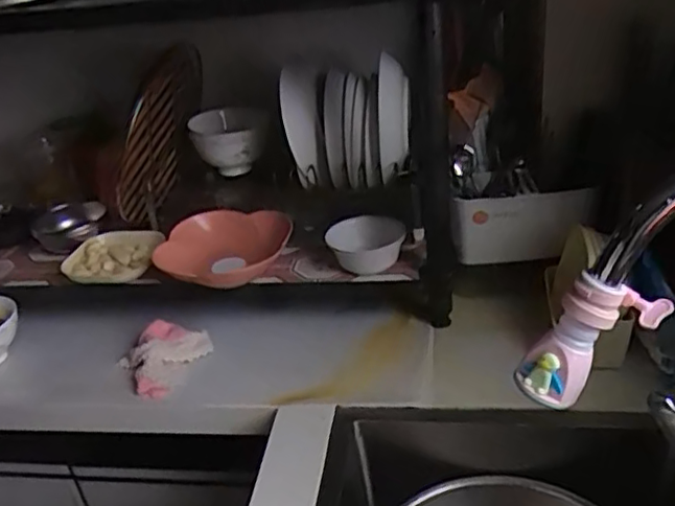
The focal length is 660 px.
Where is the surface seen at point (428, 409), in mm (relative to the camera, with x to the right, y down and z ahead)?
(108, 185, 778)

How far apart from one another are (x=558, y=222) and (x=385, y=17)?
1.299 feet

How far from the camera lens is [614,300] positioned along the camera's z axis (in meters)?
0.46

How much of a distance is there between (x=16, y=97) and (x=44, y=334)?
0.49 meters

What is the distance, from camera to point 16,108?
1.22 metres

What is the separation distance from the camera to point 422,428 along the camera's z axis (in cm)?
77.7

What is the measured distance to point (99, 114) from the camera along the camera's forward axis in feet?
3.85

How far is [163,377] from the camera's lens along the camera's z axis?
0.86 meters

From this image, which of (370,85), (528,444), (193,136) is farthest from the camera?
(193,136)

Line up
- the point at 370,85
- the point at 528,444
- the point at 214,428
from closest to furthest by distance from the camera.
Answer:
the point at 528,444
the point at 214,428
the point at 370,85

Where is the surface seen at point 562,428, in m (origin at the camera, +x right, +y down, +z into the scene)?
(0.260, 0.202, 0.760)

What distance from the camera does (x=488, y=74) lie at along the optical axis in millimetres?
1019

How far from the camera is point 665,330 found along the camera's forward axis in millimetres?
759

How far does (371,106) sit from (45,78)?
2.096ft

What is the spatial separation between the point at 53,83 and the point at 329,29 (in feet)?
1.71

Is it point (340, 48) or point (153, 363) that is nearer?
point (153, 363)

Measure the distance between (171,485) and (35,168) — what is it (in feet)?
2.07

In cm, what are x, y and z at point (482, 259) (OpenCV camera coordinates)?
(20.7, 1.0, 94.1)

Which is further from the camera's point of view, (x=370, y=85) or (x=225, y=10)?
(x=370, y=85)

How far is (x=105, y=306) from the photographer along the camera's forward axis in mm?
996

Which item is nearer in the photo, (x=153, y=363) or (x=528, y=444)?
(x=528, y=444)

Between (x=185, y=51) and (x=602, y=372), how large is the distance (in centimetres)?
79.8

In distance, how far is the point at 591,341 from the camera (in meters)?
0.48
